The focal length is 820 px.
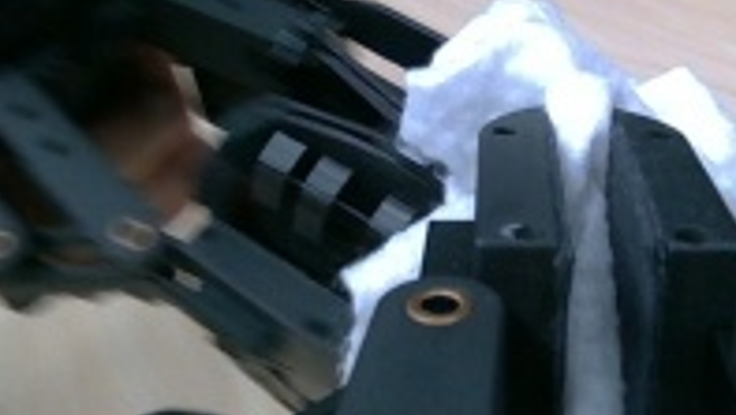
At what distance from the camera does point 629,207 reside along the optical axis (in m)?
0.080

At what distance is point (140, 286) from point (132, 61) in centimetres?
6.6

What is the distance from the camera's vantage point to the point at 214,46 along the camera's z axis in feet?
0.575

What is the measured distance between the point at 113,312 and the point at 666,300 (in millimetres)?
319

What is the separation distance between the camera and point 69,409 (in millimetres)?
325

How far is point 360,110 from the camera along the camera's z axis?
0.531ft

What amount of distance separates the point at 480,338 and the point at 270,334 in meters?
0.083

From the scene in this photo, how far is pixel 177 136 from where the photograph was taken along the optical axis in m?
0.211

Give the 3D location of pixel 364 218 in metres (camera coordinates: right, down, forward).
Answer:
(0.000, 0.002, 0.136)

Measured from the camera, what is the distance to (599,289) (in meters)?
0.087

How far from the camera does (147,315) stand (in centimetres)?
34.9

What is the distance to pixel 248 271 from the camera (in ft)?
0.466

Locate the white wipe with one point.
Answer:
(524,72)

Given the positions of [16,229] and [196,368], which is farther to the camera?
[196,368]

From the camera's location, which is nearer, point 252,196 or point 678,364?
point 678,364

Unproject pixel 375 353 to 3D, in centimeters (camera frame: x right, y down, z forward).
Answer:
(0.1, 1.1, 6.3)

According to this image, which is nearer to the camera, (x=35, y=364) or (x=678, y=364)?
(x=678, y=364)

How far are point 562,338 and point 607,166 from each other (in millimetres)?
27
